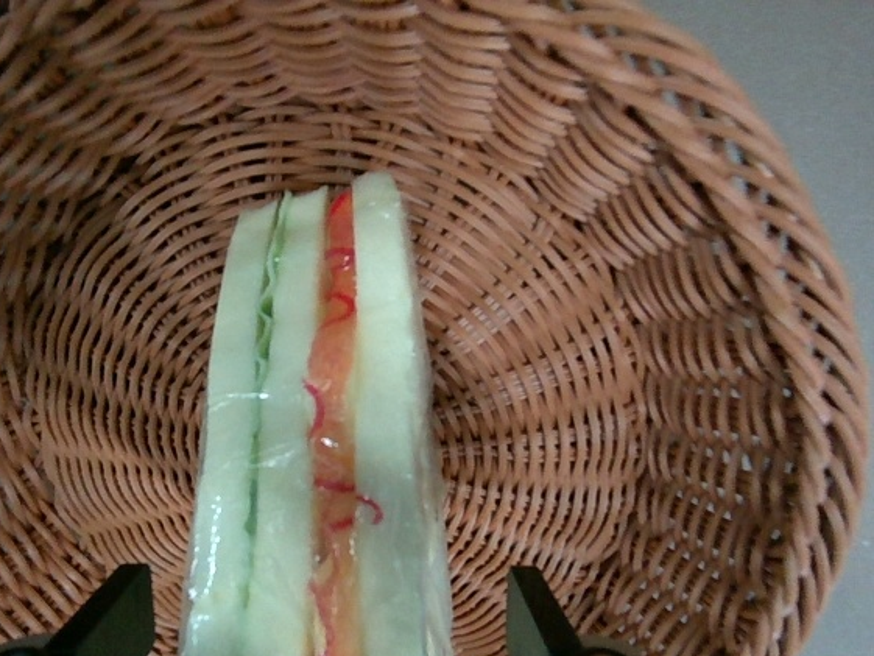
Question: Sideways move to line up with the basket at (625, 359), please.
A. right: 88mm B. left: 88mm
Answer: A

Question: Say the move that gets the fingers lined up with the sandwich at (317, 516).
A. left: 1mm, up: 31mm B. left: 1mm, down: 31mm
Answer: A

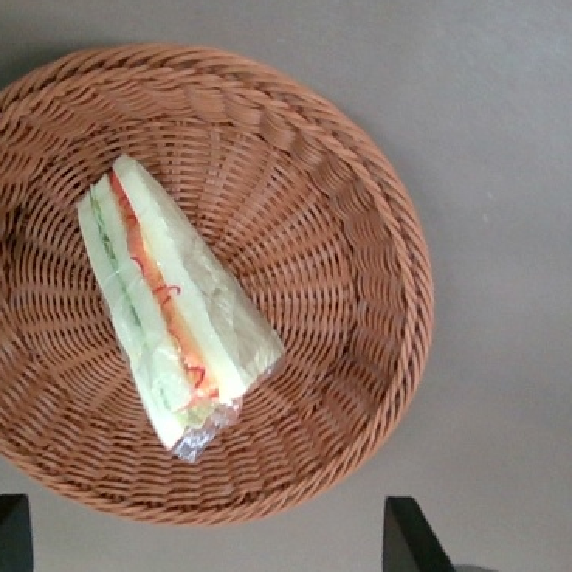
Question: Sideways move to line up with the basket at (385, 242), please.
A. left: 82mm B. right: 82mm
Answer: B

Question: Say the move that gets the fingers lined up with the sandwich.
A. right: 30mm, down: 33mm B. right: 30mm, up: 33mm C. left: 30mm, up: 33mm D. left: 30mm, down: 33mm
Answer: C

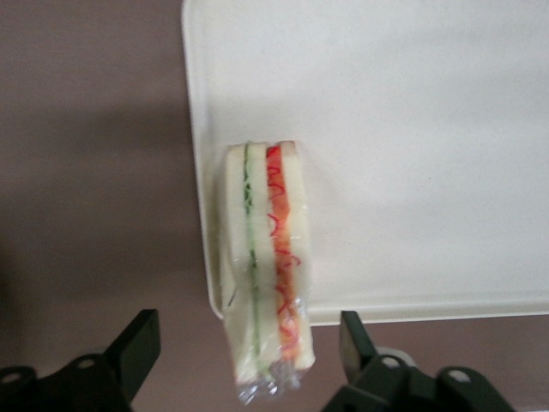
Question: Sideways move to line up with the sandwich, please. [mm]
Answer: Right: 5mm.

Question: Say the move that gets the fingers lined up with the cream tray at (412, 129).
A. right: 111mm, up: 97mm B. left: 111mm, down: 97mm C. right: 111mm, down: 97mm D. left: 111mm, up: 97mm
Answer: A

